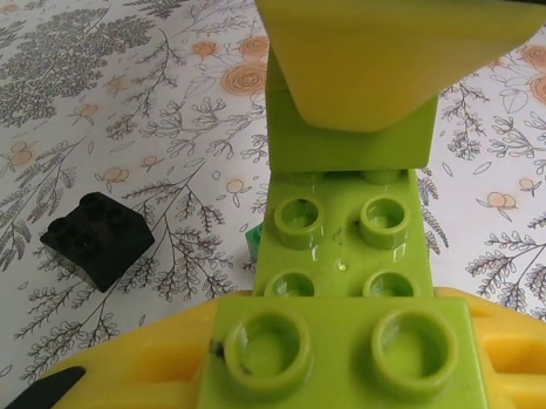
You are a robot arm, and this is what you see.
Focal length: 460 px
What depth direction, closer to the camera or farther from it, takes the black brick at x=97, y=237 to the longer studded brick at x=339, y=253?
closer

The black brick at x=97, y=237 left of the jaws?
yes

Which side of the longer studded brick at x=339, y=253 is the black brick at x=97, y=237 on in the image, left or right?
left

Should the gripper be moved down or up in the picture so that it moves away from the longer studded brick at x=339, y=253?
down

